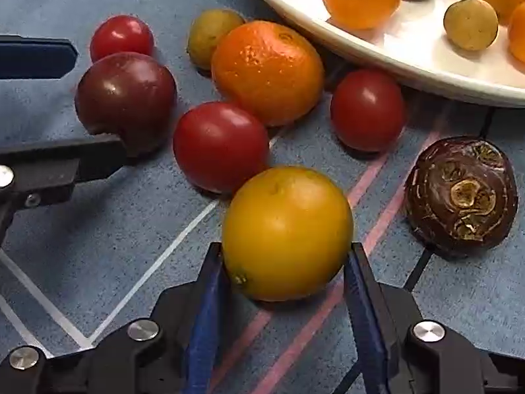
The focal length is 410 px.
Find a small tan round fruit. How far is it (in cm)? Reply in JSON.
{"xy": [469, 22], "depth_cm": 16.7}
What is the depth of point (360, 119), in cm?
14.3
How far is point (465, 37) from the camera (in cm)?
17.1
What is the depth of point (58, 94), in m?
0.167
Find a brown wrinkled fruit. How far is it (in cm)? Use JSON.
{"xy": [462, 198], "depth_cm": 12.5}
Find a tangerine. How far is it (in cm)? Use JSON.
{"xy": [268, 70], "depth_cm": 14.1}
